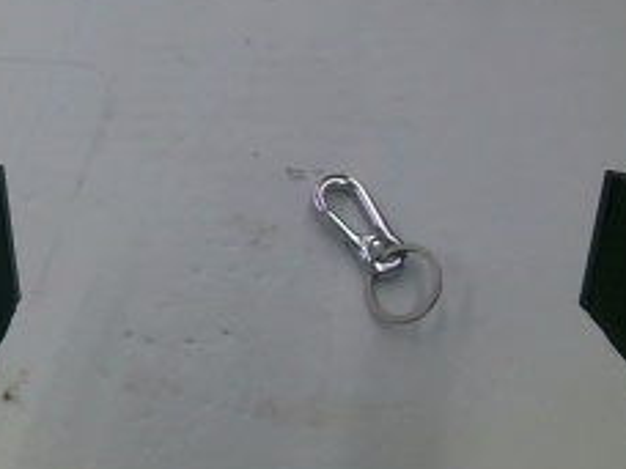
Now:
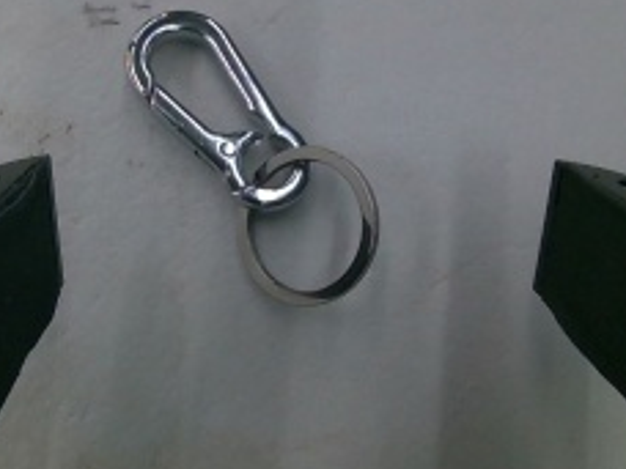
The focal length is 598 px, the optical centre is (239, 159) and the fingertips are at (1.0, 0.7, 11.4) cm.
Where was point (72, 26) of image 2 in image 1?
[279, 177]
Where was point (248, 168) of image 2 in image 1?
[372, 254]
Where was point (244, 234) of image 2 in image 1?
[368, 287]
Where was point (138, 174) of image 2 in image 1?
[311, 254]
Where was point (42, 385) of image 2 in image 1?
[249, 360]
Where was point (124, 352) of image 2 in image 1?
[297, 346]
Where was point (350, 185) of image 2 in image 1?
[428, 263]
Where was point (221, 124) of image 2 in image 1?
[359, 230]
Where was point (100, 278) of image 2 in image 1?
[287, 306]
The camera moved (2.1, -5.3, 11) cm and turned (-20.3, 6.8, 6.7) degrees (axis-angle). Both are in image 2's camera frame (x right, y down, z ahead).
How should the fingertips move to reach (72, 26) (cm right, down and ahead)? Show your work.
In image 1: (279, 177)
Lens distortion: small
Without the rotation = (279, 177) rotated by (20.3, -6.8, -6.7) degrees = (197, -42)
Shift in x = 197 − 72 = 125 px
Pixels from centre = 197 − 239 = -42 px
Depth = (focal length × move right − pixels from centre × move ahead) / shift = (598 × 2.1 − (-42) × 11) / 125 = (1255.8 − (-462)) / 125 = 1717.8 / 125 = 13.7 cm
Right of the camera = (x − centre x) × depth / focal length = (72 − 239) × 13.7 / 598 = -3.8 cm
Down from the camera = (y − centre y) × depth / focal length = (26 − 159) × 13.7 / 598 = -3.0 cm
From the fingertips = (right, down, depth) − fingertips = (-3.8, -3.0, 13.7) − (1.0, 0.7, 11.4) = (-4.8, -3.7, 2.3) cm
If I closed now, would that point be between the fingertips? no
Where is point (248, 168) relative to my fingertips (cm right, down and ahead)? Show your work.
In image 1: (372, 254)
Lens distortion: small
Without the rotation = (372, 254) rotated by (20.3, -6.8, -6.7) degrees = (297, 28)
Shift in y = 28 − 168 = -140 px
Pixels from centre = 28 − 159 = -131 px
Depth = (focal length × move down − pixels from centre × move ahead) / shift = (598 × (-5.3) − (-131) × 11) / (-140) = (-3169.4 − (-1441)) / (-140) = -1728.4 / (-140) = 12.3 cm
Right of the camera = (x − centre x) × depth / focal length = (248 − 239) × 12.3 / 598 = 0.2 cm
Down from the camera = (y − centre y) × depth / focal length = (168 − 159) × 12.3 / 598 = 0.2 cm
From the fingertips = (right, down, depth) − fingertips = (0.2, 0.2, 12.3) − (1.0, 0.7, 11.4) = (-0.8, -0.5, 0.9) cm
If I closed now, would that point be between the fingertips? maybe
